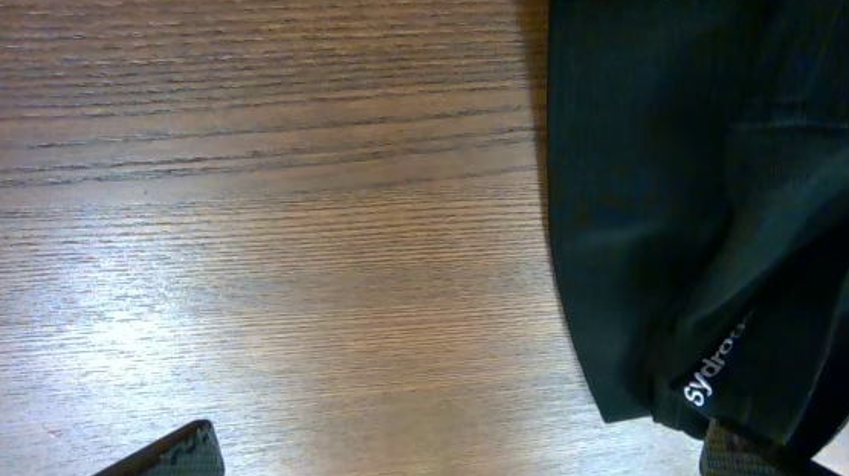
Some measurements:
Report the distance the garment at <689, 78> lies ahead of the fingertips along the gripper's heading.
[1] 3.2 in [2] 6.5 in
1
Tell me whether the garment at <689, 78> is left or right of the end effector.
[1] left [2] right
2
